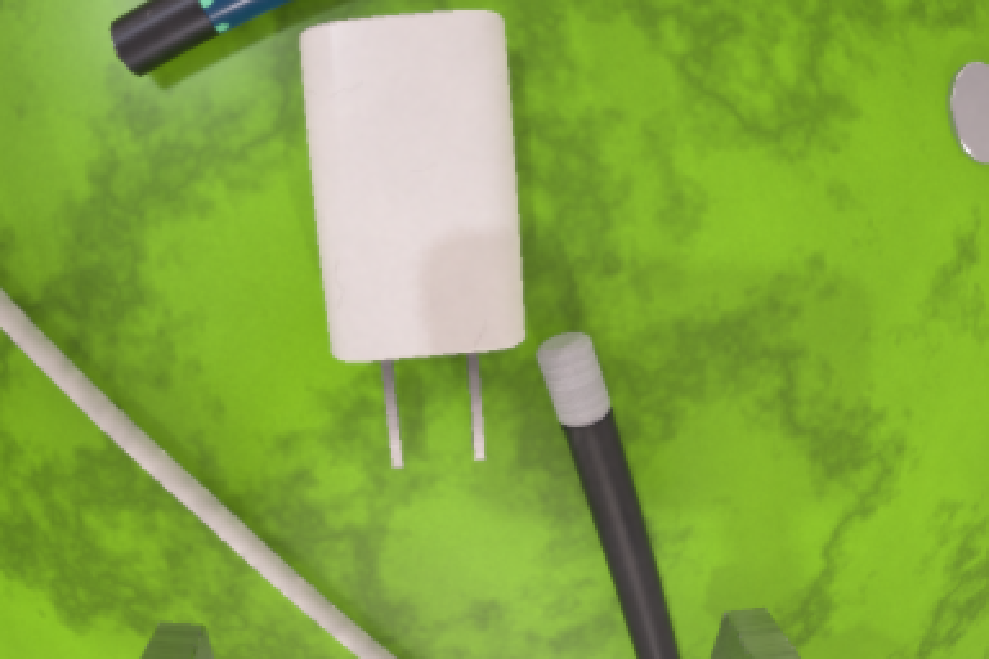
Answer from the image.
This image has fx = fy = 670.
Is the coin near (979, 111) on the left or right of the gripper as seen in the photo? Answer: right
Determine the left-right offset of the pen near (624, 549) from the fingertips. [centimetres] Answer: right by 2.8
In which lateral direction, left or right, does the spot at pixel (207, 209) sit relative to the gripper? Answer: left
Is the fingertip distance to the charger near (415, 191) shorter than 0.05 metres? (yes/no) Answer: No.
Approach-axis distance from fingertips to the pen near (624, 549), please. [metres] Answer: 0.018
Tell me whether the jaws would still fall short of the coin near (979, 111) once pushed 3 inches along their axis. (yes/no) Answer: No.
